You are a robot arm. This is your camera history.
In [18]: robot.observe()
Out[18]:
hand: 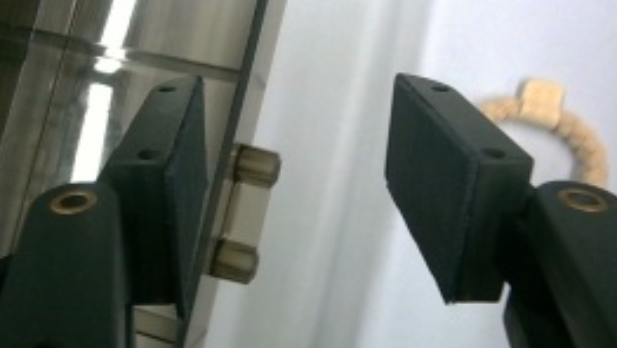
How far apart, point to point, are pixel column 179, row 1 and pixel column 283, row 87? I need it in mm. 64 mm
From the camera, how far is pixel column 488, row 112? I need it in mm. 203 mm
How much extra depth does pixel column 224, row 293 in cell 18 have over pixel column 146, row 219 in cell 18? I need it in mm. 143 mm
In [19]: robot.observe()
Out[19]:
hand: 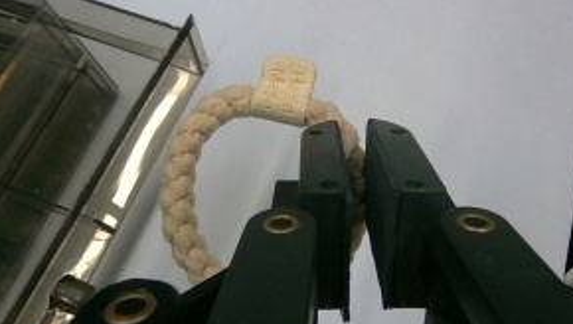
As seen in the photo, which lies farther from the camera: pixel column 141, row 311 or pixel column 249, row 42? pixel column 249, row 42
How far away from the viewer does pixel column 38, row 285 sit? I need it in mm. 127 mm
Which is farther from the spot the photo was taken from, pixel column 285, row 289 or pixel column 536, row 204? pixel column 536, row 204
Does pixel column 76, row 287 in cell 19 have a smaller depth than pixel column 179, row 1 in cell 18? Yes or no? yes
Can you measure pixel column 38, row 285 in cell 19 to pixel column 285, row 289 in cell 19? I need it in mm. 99 mm
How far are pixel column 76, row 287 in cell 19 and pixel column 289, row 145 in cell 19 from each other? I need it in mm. 134 mm
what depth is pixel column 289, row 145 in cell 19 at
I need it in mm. 243 mm
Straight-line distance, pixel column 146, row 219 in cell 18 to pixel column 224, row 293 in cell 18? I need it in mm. 150 mm
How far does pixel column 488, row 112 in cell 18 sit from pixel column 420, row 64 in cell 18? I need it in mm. 33 mm
